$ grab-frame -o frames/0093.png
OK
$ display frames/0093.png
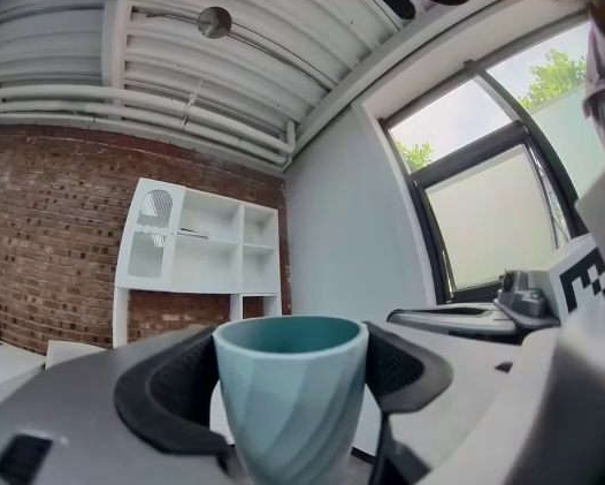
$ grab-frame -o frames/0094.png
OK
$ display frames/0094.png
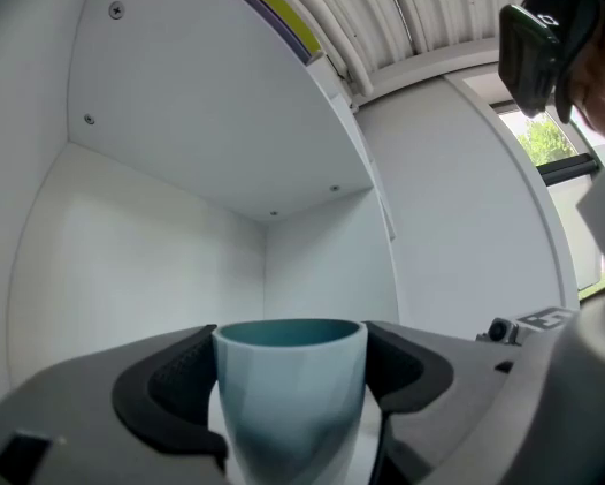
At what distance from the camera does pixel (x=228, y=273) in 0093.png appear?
1.189 meters.
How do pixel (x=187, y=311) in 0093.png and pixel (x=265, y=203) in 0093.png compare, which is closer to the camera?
Pixel (x=187, y=311) in 0093.png.
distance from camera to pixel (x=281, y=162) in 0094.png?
0.207 meters.
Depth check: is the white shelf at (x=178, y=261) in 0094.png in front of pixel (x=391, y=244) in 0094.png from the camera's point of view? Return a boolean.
True
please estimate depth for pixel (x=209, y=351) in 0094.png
0.067 meters.
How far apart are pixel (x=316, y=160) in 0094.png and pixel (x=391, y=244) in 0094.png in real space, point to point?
0.382 meters.
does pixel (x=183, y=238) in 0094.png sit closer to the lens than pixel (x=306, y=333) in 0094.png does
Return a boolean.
False
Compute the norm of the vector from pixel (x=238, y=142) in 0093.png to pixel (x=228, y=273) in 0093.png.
1.116 meters.
